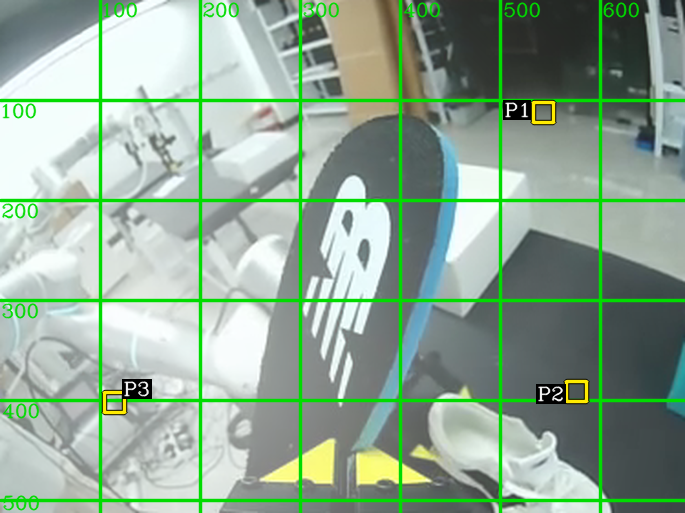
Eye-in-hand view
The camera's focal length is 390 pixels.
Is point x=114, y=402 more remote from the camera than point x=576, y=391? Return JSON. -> {"answer": true}
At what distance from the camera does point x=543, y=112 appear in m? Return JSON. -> {"answer_m": 3.16}
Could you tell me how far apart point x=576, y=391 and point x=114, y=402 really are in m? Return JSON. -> {"answer_m": 1.96}
